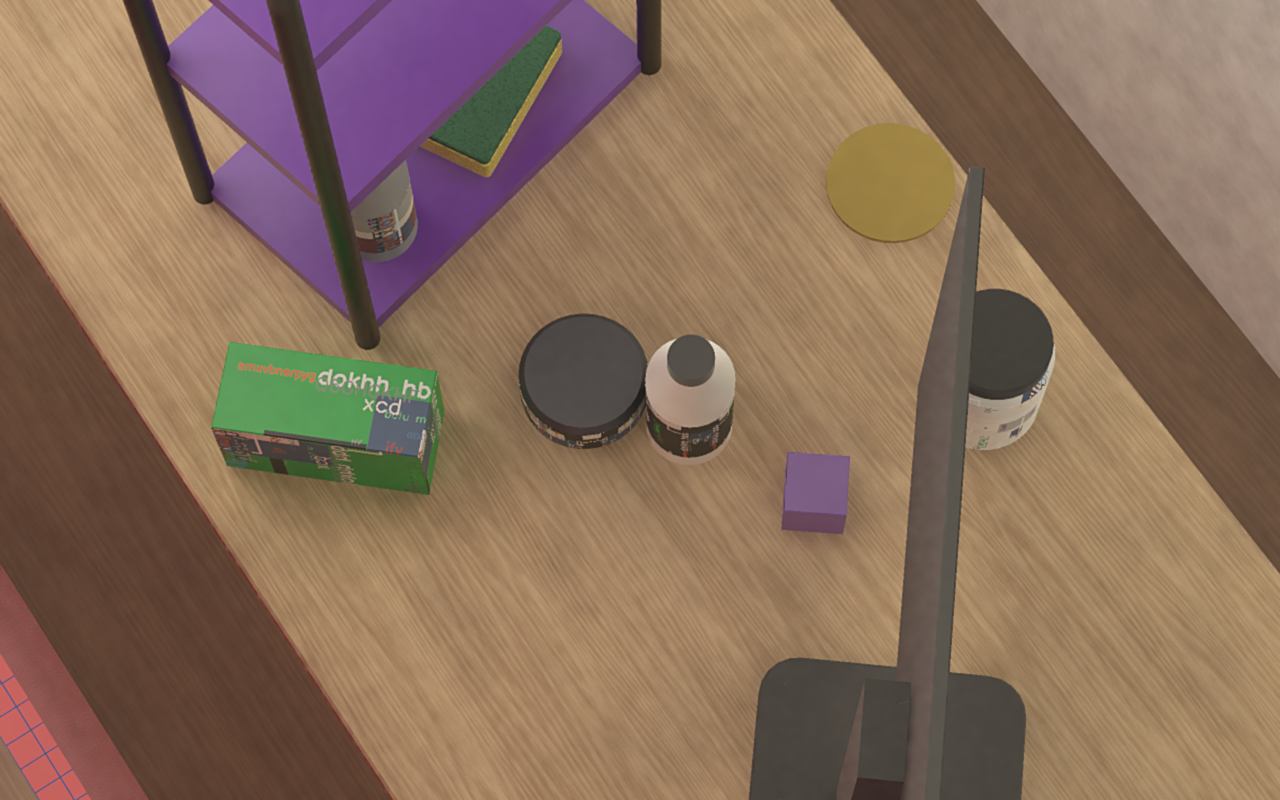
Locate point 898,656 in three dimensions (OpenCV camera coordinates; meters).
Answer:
(0.156, 0.154, 1.795)

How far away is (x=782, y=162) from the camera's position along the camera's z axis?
6.653 feet

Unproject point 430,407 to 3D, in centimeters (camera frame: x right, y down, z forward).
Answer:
(-13.3, 0.5, 189.0)

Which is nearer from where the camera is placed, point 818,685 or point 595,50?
point 818,685

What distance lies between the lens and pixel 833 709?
1.887 metres

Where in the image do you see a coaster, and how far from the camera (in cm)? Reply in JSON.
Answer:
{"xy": [890, 183], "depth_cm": 201.8}

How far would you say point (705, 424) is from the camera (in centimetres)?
188.4

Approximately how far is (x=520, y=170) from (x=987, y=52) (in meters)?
0.849

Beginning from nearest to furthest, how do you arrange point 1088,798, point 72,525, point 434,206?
point 1088,798 < point 434,206 < point 72,525

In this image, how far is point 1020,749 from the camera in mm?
1877

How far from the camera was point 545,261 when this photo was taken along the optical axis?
2.004 m

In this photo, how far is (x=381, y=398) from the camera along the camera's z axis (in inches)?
74.37

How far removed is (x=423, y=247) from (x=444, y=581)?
22.9cm

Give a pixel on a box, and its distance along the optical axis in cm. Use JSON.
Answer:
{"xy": [329, 418], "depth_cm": 188.5}

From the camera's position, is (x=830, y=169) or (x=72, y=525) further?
(x=72, y=525)

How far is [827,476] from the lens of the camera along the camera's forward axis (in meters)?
1.908

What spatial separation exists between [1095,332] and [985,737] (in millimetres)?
834

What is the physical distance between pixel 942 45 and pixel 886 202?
0.764 metres

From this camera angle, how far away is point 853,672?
1.895 metres
